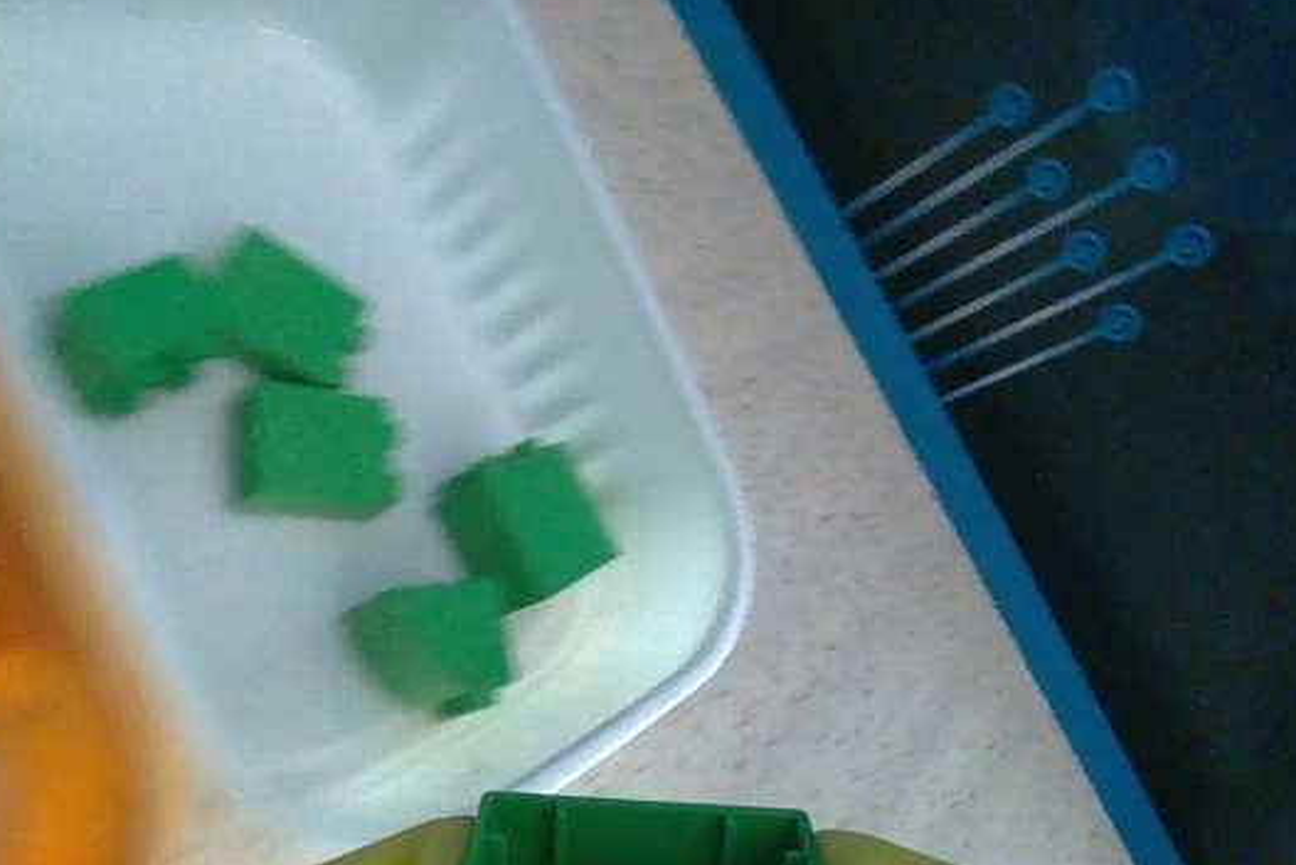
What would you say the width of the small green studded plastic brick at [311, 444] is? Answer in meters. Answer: approx. 0.039 meters
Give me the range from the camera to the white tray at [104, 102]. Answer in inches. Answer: approx. 9.9 inches
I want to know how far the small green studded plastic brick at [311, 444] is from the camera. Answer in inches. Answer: approx. 9.8 inches
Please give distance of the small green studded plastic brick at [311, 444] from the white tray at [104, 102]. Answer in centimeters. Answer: approx. 10.7 centimeters
